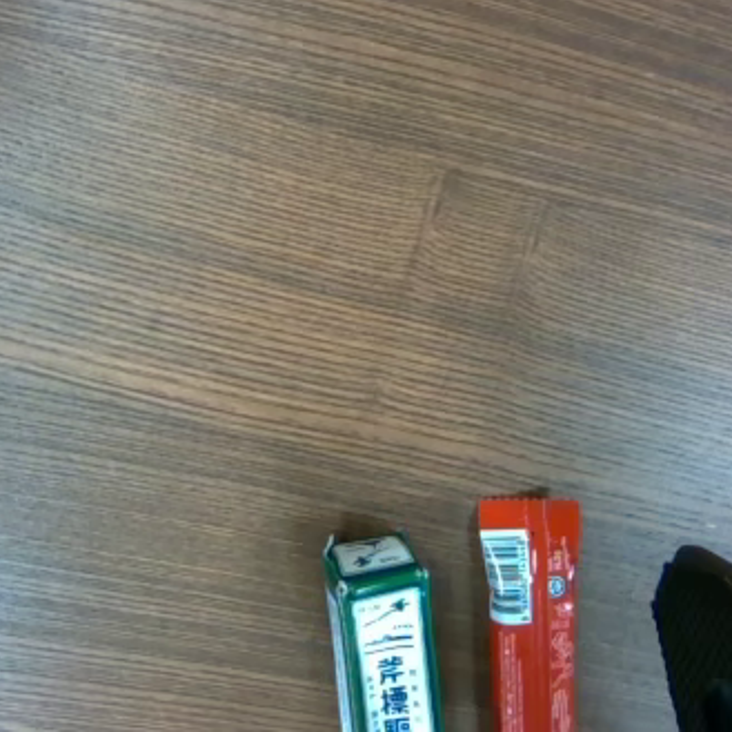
Along its own axes, the gripper should go toward the red stick pack at (530,621) by 7.8 centimetres to the right and 12.6 centimetres down.
Along its own axes, the gripper should go toward the green box at (381,655) by 2.5 centimetres to the right and 11.7 centimetres down.
Depth-wise, along the approach, the green box at (381,655) lies in front of the fingers by 8.7 centimetres.
